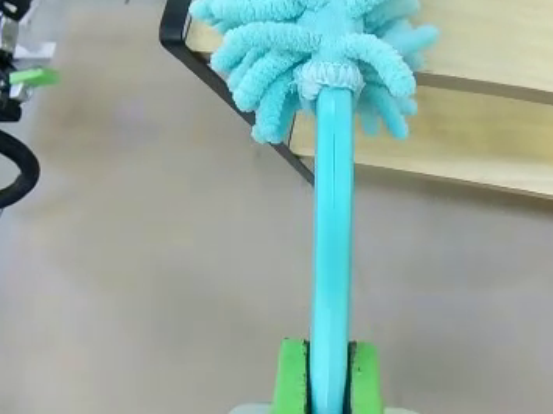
the spot at pixel [267, 126] depth value ... 15.6 cm
depth order the spot at pixel [493, 406] vs the spot at pixel [223, 13] - farther ... the spot at pixel [493, 406]
the spot at pixel [287, 382] depth value ... 12.7 cm
the spot at pixel [235, 184] depth estimate ... 60.9 cm
viewer distance to the spot at pixel [36, 307] ... 69.8 cm
